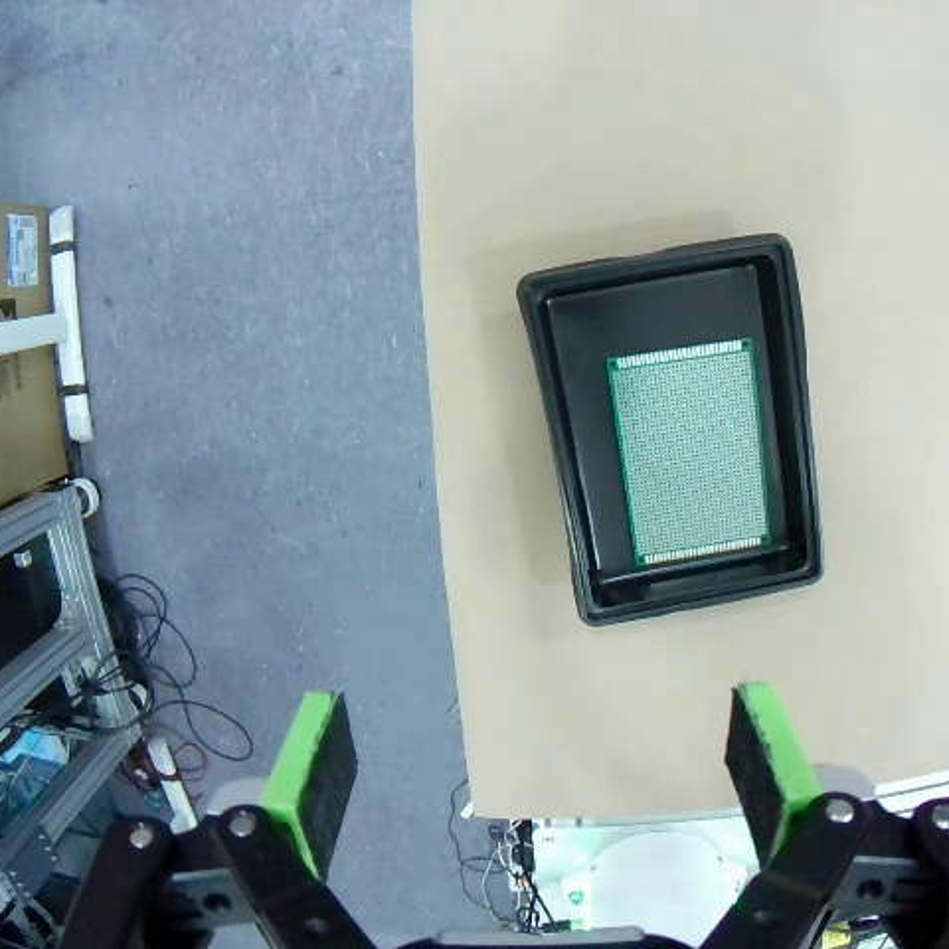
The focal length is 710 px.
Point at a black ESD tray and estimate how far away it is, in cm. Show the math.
Pixel: (694, 295)
Edges: (554, 450), (807, 407)
Size in pixels = sqrt((807 - 554)**2 + (450 - 407)**2) = 257 px
Actual size ~ 13.3 cm
Distance = focal length * actual size / size in pixels = 710 * 13.3 / 257 = 36.7 cm
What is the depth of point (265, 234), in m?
1.200
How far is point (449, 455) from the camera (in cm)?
39.1
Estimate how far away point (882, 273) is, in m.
0.357
